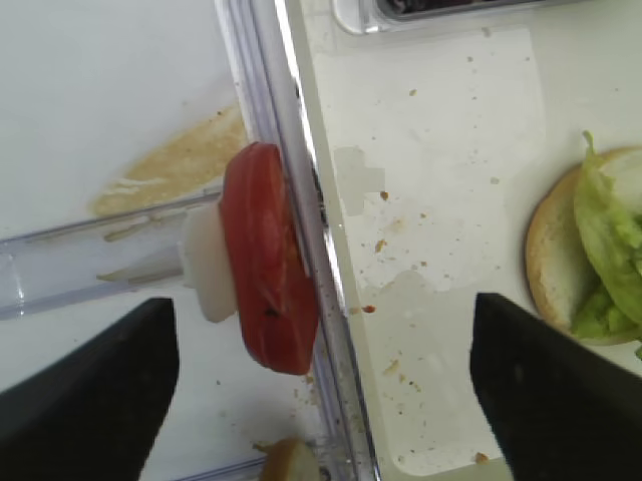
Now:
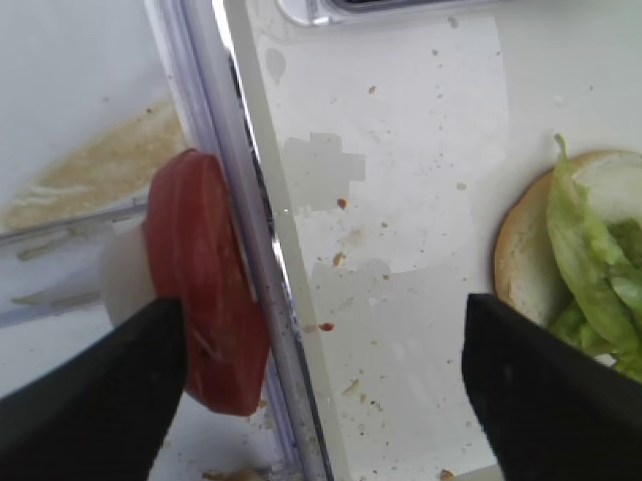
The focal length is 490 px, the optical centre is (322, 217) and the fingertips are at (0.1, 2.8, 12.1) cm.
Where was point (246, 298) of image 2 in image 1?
[300, 274]
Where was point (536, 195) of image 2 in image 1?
[565, 188]
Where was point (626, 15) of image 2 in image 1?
out of view
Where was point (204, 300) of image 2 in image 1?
[271, 260]
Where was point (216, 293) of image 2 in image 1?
[281, 255]
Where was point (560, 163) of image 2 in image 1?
[588, 157]
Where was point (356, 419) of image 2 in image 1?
[395, 398]
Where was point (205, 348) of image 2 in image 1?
[271, 304]
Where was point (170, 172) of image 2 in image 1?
[242, 158]
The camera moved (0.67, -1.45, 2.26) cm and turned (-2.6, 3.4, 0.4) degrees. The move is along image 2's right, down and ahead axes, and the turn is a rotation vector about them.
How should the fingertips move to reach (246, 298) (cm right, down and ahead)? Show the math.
Same point in image 1: (300, 274)
Lens distortion: small
Corrected for the turn = (300, 274) rotated by (2.6, -3.4, -0.4) degrees = (271, 252)
Parallax in y = 252 − 298 = -46 px
Pixels from centre = 252 − 217 = 35 px
Depth = (focal length × move down − pixels from centre × move ahead) ÷ parallax = (490 × (-1.45) − 35 × 2.26) ÷ (-46) = (-710.5 − 79.1) ÷ (-46) = -789.6 ÷ (-46) = 17.2 cm
Right of the camera = (x − centre x) × depth ÷ focal length = (246 − 322) × 17.2 ÷ 490 = -2.7 cm
Down from the camera = (y − centre y) × depth ÷ focal length = (298 − 217) × 17.2 ÷ 490 = 2.8 cm
Offset = (right, down, depth) − fingertips = (-2.7, 2.8, 17.2) − (0.1, 2.8, 12.1) = (-2.8, 0.0, 5.1) cm
If I closed now, would that point be between the fingertips? no
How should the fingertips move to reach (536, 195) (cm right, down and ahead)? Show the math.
Same point in image 1: (565, 188)
Lens distortion: small
Corrected for the turn = (565, 188) rotated by (2.6, -3.4, -0.4) degrees = (530, 165)
Parallax in y = 165 − 195 = -30 px
Pixels from centre = 165 − 217 = -52 px
Depth = (focal length × move down − pixels from centre × move ahead) ÷ parallax = (490 × (-1.45) − (-52) × 2.26) ÷ (-30) = (-710.5 − (-117.52)) ÷ (-30) = -592.98 ÷ (-30) = 19.8 cm
Right of the camera = (x − centre x) × depth ÷ focal length = (536 − 322) × 19.8 ÷ 490 = 8.6 cm
Down from the camera = (y − centre y) × depth ÷ focal length = (195 − 217) × 19.8 ÷ 490 = -0.9 cm
Offset = (right, down, depth) − fingertips = (8.6, -0.9, 19.8) − (0.1, 2.8, 12.1) = (8.5, -3.7, 7.7) cm
If I closed now, would that point be between the fingertips? no
